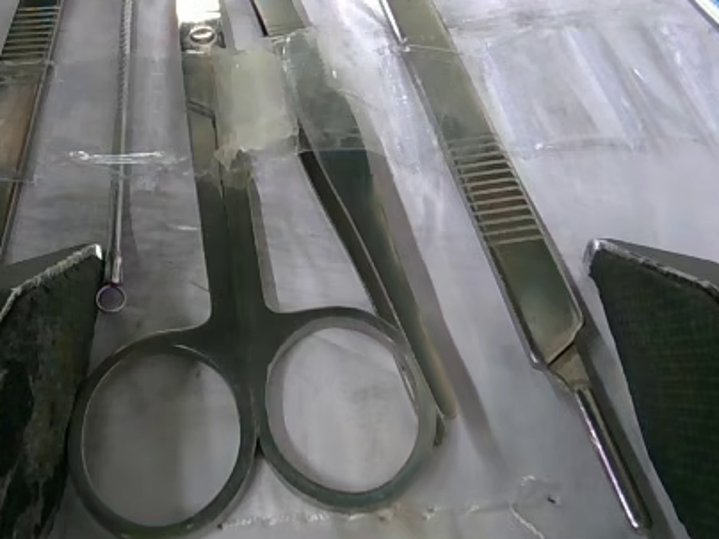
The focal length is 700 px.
Question: Checking: how far is the scissors at (242, 267) from my camera right now? Roughly is fine.
Answer: around 4 inches

Question: how far between the point at (280, 88) and the point at (517, 486)
Roughly is fine.
Answer: around 3 inches

Question: depth from camera for the point at (246, 475)
Roughly is fine.
Answer: around 3 inches

Question: What's the range from the camera to the point at (517, 486)? Roughly is fine.
Answer: around 3 inches

